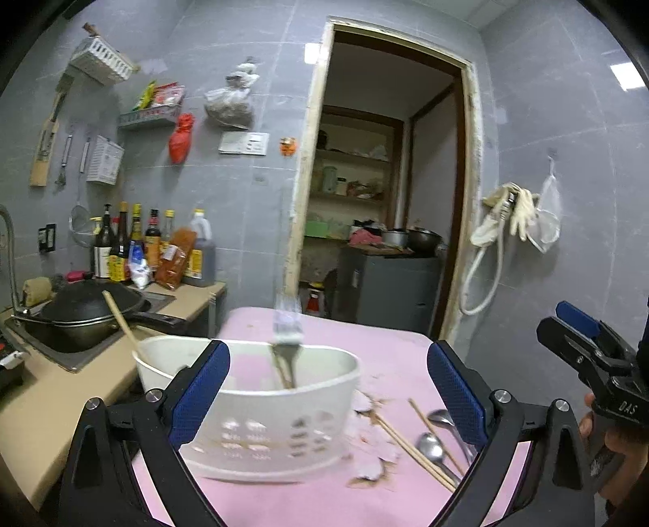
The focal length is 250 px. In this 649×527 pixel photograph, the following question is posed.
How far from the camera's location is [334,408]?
0.173m

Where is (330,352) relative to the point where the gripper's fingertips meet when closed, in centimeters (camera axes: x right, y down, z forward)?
(0.4, 3.6, 8.8)

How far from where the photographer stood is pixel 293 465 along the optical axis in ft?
0.564

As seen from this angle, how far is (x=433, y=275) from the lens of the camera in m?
1.352

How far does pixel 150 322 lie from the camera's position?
1.121 ft

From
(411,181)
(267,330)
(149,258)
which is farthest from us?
(411,181)

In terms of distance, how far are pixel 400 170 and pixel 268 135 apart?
1.565 m

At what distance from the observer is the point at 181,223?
2.577 feet

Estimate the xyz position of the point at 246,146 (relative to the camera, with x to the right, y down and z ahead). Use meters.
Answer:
(-0.277, -0.446, 0.759)

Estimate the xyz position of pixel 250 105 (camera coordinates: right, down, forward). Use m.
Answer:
(-0.259, -0.574, 0.681)

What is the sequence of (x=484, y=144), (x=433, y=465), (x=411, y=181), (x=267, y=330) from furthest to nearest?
(x=411, y=181) > (x=484, y=144) > (x=267, y=330) > (x=433, y=465)

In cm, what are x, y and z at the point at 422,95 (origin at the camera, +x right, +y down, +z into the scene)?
(75.0, -139.4, 147.4)

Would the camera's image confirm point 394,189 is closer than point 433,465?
No

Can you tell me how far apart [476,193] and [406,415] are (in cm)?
96.0

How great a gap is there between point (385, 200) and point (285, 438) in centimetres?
220.0

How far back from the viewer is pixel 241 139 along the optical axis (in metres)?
0.751

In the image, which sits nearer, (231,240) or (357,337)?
(357,337)

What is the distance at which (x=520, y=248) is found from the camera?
29.31 inches

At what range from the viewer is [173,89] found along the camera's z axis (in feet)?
2.044

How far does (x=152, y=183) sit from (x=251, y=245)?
0.488 m

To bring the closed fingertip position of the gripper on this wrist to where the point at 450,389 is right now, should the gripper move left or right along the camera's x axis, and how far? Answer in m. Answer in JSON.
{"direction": "right", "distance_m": 0.049}

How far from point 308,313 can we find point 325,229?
26.95 inches

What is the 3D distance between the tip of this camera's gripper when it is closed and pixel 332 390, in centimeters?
6.0

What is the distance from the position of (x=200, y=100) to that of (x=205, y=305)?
0.775 meters

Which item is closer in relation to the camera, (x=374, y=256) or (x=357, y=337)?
(x=357, y=337)

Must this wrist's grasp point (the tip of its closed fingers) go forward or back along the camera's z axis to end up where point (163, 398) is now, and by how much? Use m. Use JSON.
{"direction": "back", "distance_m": 0.068}

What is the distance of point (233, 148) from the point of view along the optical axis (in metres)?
0.754
